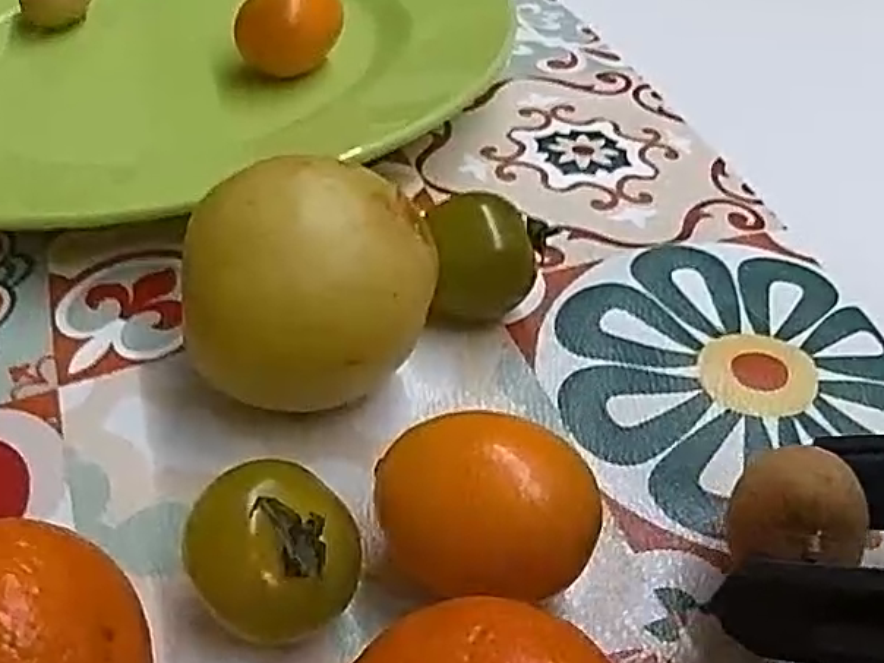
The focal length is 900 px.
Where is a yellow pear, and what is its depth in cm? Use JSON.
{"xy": [309, 283], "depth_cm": 14.8}
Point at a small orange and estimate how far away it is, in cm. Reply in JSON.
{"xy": [287, 27], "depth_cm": 23.1}
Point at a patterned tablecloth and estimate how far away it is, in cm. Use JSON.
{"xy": [782, 353], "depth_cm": 20.2}
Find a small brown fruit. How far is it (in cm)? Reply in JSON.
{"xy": [796, 507], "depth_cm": 14.0}
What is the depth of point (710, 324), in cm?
20.7
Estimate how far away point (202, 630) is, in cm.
14.9
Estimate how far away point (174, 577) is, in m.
0.155
